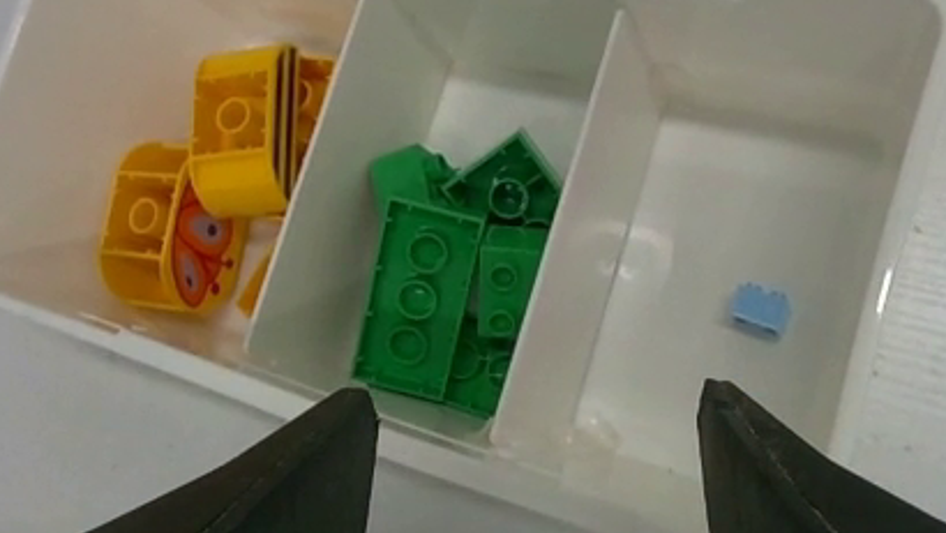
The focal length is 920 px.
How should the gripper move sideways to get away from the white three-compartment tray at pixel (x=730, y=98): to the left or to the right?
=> left
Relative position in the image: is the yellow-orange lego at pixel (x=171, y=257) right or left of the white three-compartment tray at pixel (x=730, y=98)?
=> left
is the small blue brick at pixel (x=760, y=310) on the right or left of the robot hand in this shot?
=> right
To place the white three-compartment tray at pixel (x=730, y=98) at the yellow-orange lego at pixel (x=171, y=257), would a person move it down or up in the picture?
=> down
